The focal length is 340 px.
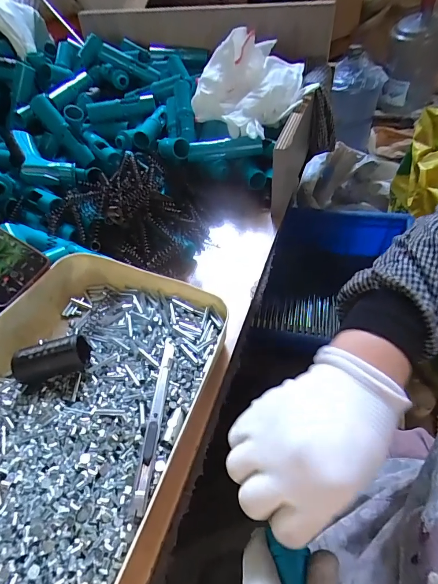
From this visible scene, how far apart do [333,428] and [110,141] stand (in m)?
0.58

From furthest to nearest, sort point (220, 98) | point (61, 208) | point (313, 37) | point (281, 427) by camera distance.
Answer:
1. point (313, 37)
2. point (220, 98)
3. point (61, 208)
4. point (281, 427)

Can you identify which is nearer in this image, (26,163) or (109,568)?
(109,568)

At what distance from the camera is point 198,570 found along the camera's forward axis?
66.7cm

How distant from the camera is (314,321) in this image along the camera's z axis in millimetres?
697

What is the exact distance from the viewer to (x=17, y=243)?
375 millimetres

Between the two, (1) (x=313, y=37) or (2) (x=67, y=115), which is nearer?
(2) (x=67, y=115)

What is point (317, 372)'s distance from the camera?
0.25 m

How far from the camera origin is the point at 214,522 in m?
0.73

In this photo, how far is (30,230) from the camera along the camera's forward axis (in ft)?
1.49

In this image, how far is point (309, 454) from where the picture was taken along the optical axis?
0.20m

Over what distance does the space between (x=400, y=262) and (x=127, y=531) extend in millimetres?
300

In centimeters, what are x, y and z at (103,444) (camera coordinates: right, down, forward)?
(-9.2, 12.0, 27.1)

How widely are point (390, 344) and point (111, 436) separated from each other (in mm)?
224

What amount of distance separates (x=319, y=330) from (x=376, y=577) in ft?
1.36

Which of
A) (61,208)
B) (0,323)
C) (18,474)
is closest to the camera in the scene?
(18,474)

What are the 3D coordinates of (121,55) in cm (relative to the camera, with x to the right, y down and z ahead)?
(-19.0, -46.1, 66.6)

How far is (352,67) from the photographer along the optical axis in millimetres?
1278

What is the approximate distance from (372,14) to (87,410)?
210.1 centimetres

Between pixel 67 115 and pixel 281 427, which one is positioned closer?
pixel 281 427

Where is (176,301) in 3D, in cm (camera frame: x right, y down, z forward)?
(-4.7, 1.1, 37.1)

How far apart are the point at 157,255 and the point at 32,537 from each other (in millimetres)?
302

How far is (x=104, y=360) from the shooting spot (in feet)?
1.12
